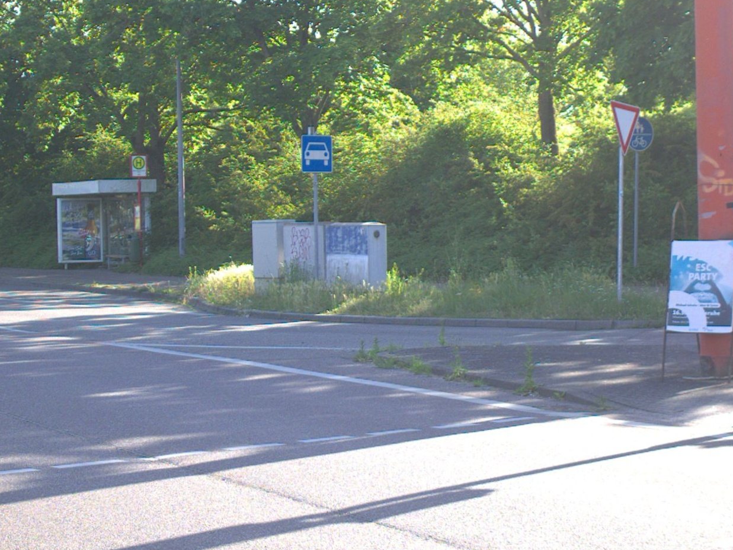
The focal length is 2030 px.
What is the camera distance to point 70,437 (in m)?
14.1

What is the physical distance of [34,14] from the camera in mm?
54742

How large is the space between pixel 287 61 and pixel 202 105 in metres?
13.2

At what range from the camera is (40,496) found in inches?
437

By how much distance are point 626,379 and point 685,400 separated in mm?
1326

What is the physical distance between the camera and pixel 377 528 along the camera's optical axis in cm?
994

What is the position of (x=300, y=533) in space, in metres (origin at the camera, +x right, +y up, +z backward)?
(-0.31, -1.23, -9.76)

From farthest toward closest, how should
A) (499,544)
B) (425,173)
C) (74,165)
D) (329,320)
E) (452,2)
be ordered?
(74,165)
(425,173)
(452,2)
(329,320)
(499,544)

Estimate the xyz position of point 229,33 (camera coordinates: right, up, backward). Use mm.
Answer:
(-3623, 6319, -53320)

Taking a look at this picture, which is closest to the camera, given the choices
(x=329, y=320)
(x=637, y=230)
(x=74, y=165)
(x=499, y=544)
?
(x=499, y=544)

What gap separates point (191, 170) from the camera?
61298 millimetres

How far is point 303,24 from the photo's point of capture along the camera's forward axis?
5113 cm

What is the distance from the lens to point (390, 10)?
48230 mm

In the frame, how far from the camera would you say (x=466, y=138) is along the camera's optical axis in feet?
141

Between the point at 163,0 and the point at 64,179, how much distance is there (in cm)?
1767

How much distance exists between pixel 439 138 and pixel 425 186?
3.66 feet

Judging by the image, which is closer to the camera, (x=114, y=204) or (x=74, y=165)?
(x=114, y=204)

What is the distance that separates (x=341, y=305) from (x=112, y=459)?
18361mm

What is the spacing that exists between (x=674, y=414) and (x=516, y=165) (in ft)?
81.8

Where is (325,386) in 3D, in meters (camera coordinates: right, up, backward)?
(-0.37, -1.00, -18.27)

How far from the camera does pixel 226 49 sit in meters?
51.5

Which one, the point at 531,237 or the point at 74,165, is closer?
the point at 531,237

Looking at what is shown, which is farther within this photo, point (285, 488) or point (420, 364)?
point (420, 364)
